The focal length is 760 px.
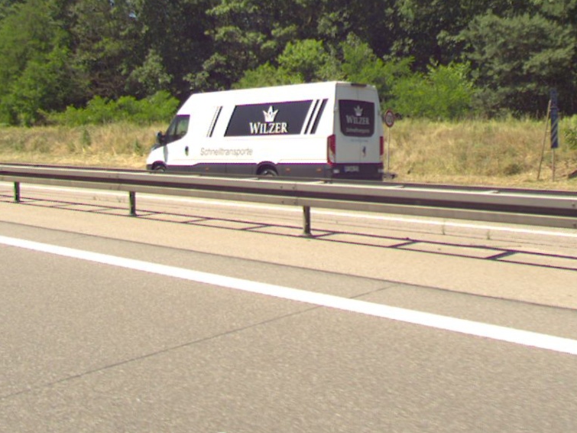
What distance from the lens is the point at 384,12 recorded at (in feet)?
167

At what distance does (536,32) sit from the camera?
37050 mm

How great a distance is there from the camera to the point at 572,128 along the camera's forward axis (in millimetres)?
30454

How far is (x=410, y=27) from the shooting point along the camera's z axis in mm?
49747

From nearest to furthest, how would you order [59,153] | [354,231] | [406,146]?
[354,231] → [406,146] → [59,153]

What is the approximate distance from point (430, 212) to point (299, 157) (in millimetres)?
8531

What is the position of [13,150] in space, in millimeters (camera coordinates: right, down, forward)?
(-20611, -4877, 57430)

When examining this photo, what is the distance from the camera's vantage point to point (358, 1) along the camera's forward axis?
5232cm

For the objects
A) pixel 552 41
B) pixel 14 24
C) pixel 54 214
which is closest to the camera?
pixel 54 214

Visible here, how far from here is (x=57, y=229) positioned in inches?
464

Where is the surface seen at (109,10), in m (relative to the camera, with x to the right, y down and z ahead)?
(-15.82, -17.64, 65.98)

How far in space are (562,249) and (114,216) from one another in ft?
25.5

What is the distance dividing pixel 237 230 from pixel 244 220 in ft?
4.47

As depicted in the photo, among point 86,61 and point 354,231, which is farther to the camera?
point 86,61

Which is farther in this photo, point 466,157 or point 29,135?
point 29,135

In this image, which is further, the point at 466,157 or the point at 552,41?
the point at 552,41

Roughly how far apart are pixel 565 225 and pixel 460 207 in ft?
4.01

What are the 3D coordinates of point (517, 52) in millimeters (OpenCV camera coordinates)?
(11841, -8193, 38463)

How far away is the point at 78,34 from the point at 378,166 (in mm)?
60705

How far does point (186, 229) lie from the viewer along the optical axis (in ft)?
37.8

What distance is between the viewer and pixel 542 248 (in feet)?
30.7

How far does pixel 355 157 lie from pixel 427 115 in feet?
6.25

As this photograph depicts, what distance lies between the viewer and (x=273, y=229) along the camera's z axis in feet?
37.2
